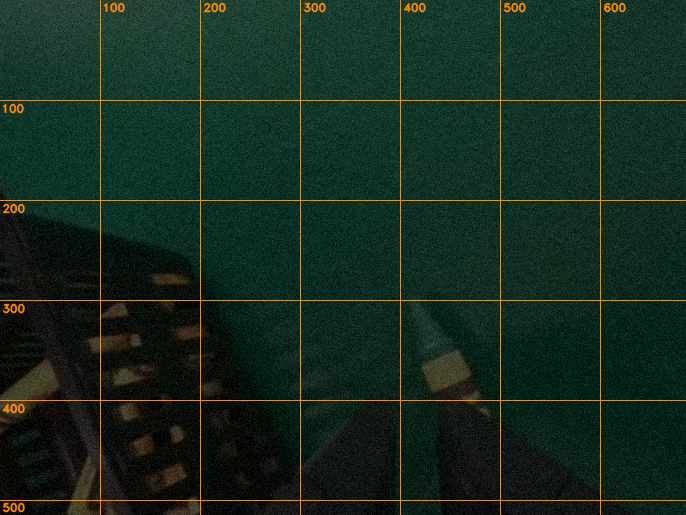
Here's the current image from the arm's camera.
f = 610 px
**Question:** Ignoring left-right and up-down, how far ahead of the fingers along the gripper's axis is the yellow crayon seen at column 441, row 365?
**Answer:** 0.012m

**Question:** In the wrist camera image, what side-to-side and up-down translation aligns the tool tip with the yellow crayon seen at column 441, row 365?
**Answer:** Right by 0.005m / up by 0.006m

